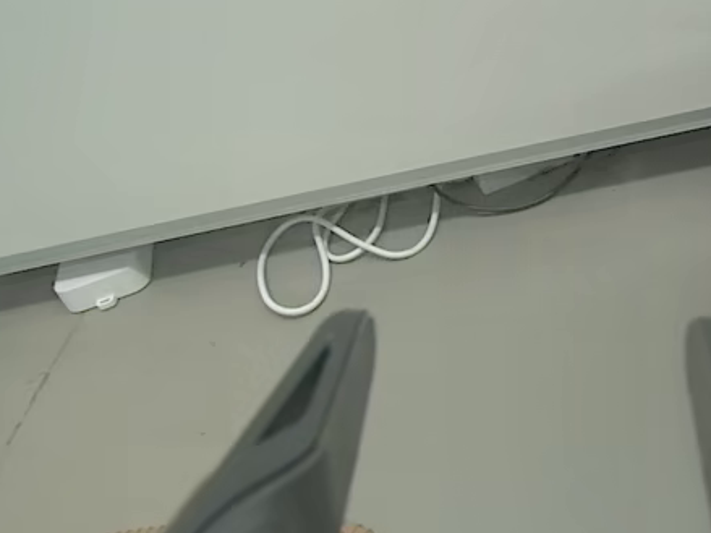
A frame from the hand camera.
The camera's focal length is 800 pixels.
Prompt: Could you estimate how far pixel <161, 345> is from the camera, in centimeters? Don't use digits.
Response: Eighty-three centimetres.

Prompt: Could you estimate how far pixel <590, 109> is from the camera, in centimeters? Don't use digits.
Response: Seventy-one centimetres.

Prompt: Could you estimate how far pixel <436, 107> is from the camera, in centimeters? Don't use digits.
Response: Seventy-three centimetres.

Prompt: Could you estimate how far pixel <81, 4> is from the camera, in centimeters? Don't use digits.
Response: Seventy-one centimetres.

